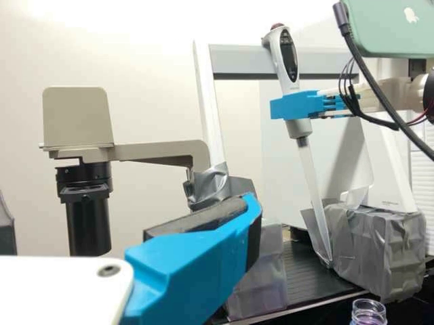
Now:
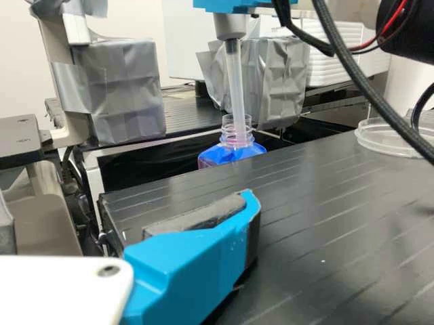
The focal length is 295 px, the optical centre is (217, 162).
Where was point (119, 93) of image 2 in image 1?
[250, 270]
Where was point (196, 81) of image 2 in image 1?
[291, 227]
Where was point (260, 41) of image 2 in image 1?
[375, 218]
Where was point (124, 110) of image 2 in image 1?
[253, 286]
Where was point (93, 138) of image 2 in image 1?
[223, 310]
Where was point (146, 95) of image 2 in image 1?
[271, 271]
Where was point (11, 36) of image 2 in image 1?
[130, 175]
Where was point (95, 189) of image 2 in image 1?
out of view
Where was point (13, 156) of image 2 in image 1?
out of view
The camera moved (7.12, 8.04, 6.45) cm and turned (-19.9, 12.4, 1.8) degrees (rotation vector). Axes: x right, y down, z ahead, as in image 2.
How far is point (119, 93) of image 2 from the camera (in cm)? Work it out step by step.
In image 1: (250, 270)
Lens distortion: small
With the camera's turn undone = (250, 270) rotated by (19.9, -12.4, -1.8) degrees = (187, 163)
Parallax in y = 163 - 93 = 70 px
Pixels from centre = 163 - 162 = 1 px
Depth = (focal length * move down - pixels from centre * move ahead) / parallax = (295 * 8.04 - 1 * 6.45) / 70 = (2371.8 - 6.45) / 70 = 2365.35 / 70 = 33.8 cm
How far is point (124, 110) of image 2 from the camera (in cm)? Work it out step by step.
In image 1: (253, 286)
Lens distortion: small
With the camera's turn undone = (253, 286) rotated by (19.9, -12.4, -1.8) degrees = (190, 176)
Parallax in x = 190 - 124 = 66 px
Pixels from centre = 190 - 217 = -27 px
Depth = (focal length * move right - pixels from centre * move ahead) / parallax = (295 * 7.12 - (-27) * 6.45) / 66 = (2100.4 - (-174.15)) / 66 = 2274.55 / 66 = 34.5 cm
